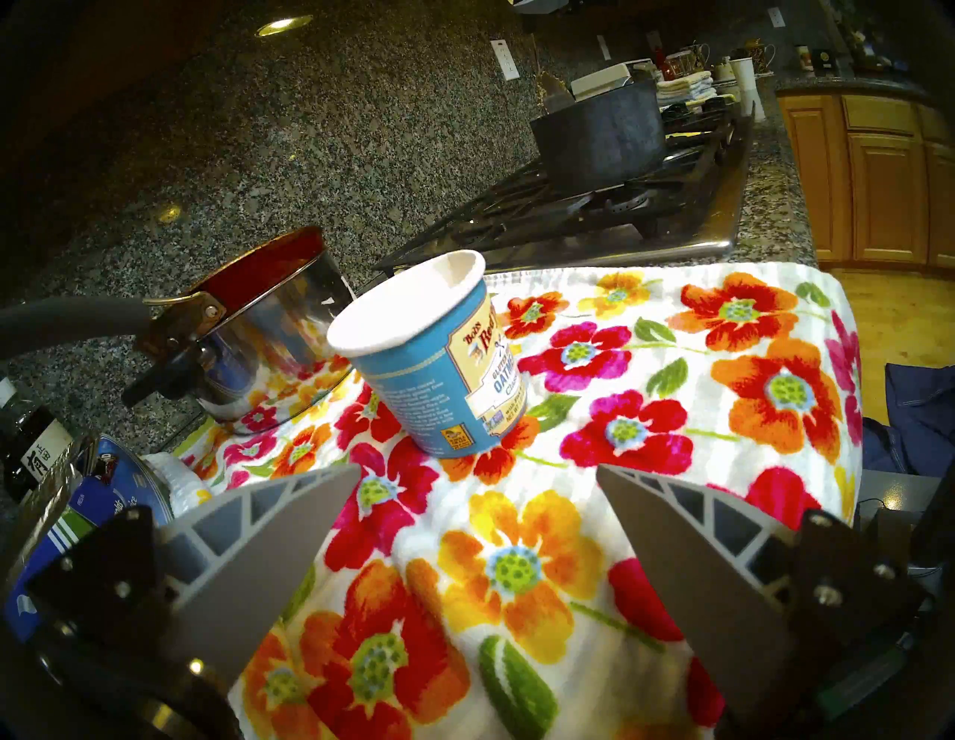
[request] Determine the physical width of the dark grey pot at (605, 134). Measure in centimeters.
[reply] The real-world width of the dark grey pot at (605, 134) is close to 9.5 cm.
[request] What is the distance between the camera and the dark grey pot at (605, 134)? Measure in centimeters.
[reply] The photo places the dark grey pot at (605, 134) at a depth of 34.8 cm.
